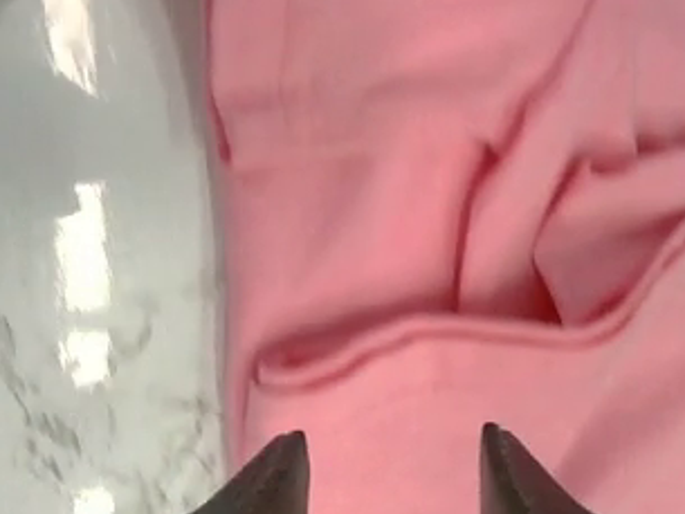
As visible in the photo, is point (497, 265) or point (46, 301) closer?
point (46, 301)

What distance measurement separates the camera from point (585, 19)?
0.713ft

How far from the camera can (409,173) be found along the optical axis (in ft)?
0.702

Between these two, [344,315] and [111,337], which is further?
[344,315]

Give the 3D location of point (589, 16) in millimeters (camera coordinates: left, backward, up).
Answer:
(-61, -218, 59)

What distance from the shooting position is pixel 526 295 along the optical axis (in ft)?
0.815

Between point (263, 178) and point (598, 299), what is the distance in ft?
0.352

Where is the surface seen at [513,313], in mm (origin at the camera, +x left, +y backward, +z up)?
(-48, -247, -16)

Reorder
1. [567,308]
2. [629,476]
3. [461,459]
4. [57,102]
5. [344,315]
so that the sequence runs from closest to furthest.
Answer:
[57,102] → [344,315] → [567,308] → [461,459] → [629,476]

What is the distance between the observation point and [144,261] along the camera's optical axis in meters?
0.196

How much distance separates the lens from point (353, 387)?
0.221 m

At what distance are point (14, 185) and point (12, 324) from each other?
0.098 ft

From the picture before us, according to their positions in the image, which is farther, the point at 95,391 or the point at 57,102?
the point at 95,391

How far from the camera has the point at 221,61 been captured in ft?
0.569

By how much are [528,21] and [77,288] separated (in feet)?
0.388

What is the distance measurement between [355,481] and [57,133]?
128 millimetres

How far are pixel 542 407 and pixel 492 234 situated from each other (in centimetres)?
6.8

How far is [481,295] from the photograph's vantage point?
0.239m

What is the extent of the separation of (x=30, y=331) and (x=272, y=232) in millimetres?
56

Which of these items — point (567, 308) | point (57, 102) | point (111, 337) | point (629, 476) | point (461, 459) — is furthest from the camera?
point (629, 476)

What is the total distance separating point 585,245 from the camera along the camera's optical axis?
0.252 metres

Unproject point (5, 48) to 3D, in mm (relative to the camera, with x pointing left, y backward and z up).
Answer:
(60, -166, 37)

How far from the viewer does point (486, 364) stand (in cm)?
24.2
